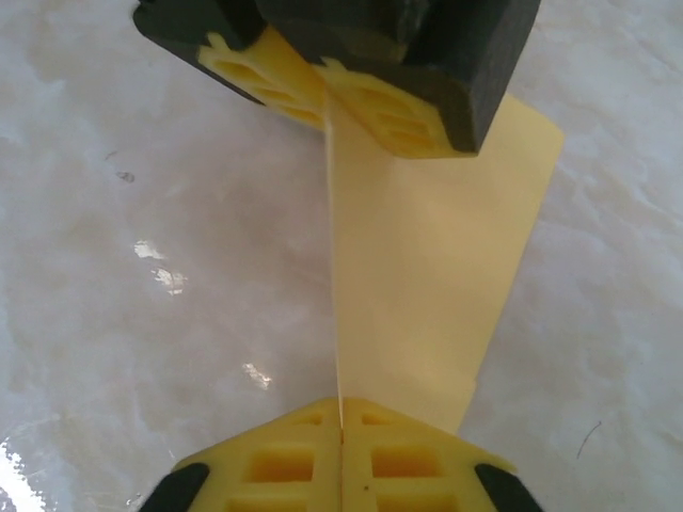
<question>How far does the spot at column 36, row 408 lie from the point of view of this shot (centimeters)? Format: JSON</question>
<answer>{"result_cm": 10.8}</answer>
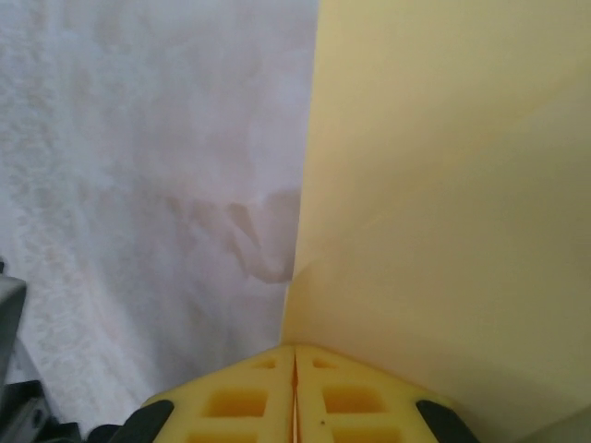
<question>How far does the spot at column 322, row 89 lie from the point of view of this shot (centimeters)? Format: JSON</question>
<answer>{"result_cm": 7.4}</answer>
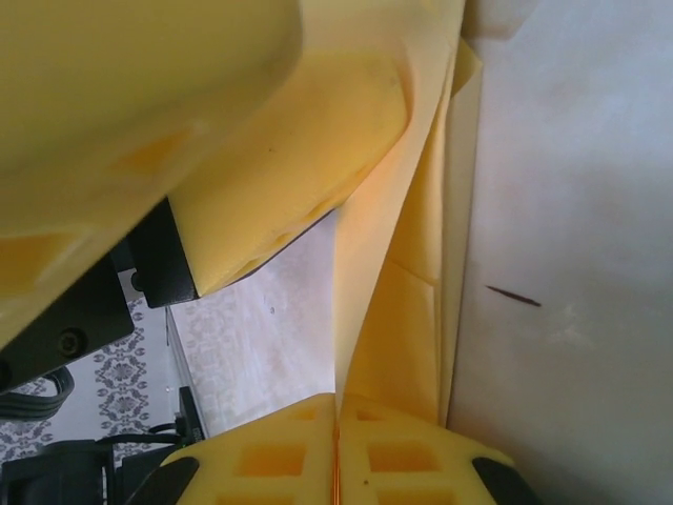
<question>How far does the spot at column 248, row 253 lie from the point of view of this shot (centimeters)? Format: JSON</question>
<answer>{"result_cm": 8.8}</answer>
